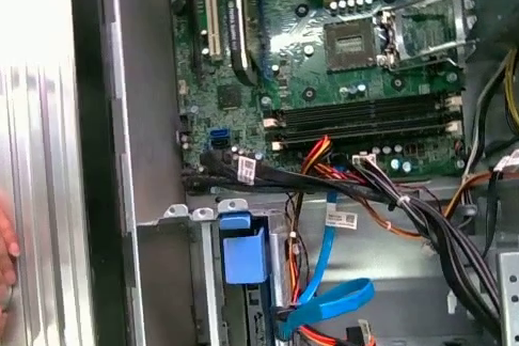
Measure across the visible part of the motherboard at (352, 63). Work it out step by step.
Real span ≈ 24.5 cm
Edge pixels: (175, 63), (458, 63)
Span in pixels = 458 − 175 = 283 px
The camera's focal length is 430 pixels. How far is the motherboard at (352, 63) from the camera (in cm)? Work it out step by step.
Depth = focal length × real span / span in pixels = 430 × 24.5 / 283 = 37.2 cm
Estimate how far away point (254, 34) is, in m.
0.34
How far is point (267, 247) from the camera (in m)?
0.25
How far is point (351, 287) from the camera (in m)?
0.26
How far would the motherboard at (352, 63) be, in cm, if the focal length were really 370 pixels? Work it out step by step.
Depth = focal length × real span / span in pixels = 370 × 24.5 / 283 = 32.0 cm
